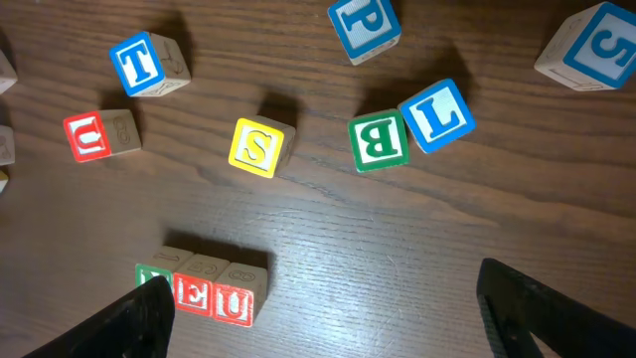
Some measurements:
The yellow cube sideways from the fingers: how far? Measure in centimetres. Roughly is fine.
left by 3

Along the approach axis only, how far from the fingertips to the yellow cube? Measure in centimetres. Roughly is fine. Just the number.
11

